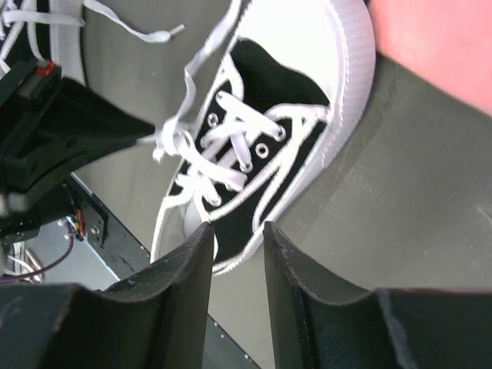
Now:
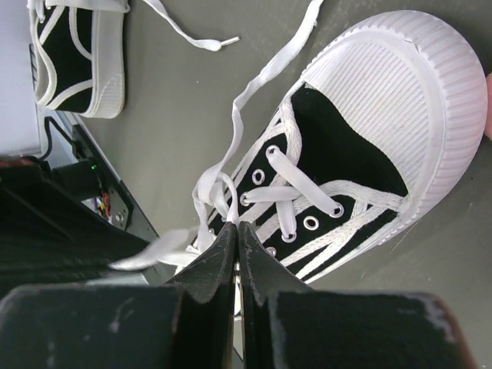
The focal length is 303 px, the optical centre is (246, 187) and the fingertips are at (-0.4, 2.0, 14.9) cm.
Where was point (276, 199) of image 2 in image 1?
[230, 134]
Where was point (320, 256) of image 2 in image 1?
[275, 179]
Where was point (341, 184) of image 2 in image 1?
[279, 108]
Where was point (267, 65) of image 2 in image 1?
[210, 39]
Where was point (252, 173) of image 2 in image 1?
[207, 118]
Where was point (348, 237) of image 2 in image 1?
[294, 155]
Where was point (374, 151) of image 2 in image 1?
[298, 75]
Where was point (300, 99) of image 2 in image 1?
[237, 51]
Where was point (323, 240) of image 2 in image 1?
[274, 162]
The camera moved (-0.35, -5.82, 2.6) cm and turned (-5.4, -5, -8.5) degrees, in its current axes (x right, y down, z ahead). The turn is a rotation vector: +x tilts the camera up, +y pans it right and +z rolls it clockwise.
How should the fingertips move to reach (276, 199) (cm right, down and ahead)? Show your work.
Same point in image 1: (230, 134)
Lens distortion: small
With the camera's turn undone = (230, 134) rotated by (5.4, 5, 8.5) degrees = (267, 104)
Parallax in y = 104 - 199 = -95 px
Pixels from centre = 104 - 187 = -83 px
Depth = (focal length * move down - pixels from centre * move ahead) / parallax = (303 * (-5.82) - (-83) * 2.6) / (-95) = (-1763.46 - (-215.8)) / (-95) = -1547.66 / (-95) = 16.3 cm
Right of the camera = (x - centre x) * depth / focal length = (276 - 246) * 16.3 / 303 = 1.6 cm
Down from the camera = (y - centre y) * depth / focal length = (199 - 187) * 16.3 / 303 = 0.6 cm
Offset = (right, down, depth) - fingertips = (1.6, 0.6, 16.3) - (-0.4, 2.0, 14.9) = (2.0, -1.4, 1.4) cm
If I closed now, would that point be between the fingertips? no
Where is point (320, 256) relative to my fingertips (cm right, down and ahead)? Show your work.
Same point in image 1: (275, 179)
Lens distortion: small
With the camera's turn undone = (275, 179) rotated by (5.4, 5, 8.5) degrees = (305, 157)
Parallax in y = 157 - 256 = -99 px
Pixels from centre = 157 - 187 = -30 px
Depth = (focal length * move down - pixels from centre * move ahead) / parallax = (303 * (-5.82) - (-30) * 2.6) / (-99) = (-1763.46 - (-78)) / (-99) = -1685.46 / (-99) = 17.0 cm
Right of the camera = (x - centre x) * depth / focal length = (320 - 246) * 17.0 / 303 = 4.2 cm
Down from the camera = (y - centre y) * depth / focal length = (256 - 187) * 17.0 / 303 = 3.9 cm
Offset = (right, down, depth) - fingertips = (4.2, 3.9, 17.0) - (-0.4, 2.0, 14.9) = (4.6, 1.9, 2.1) cm
If I closed now, would that point be between the fingertips? no
